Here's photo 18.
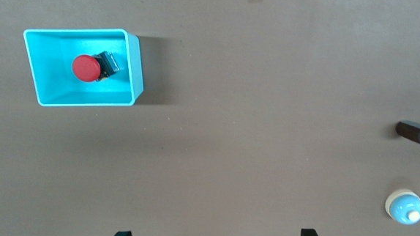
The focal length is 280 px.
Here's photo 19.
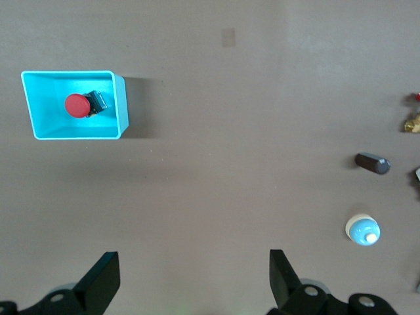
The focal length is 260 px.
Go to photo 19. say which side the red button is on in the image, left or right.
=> left
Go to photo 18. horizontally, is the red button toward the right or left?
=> left
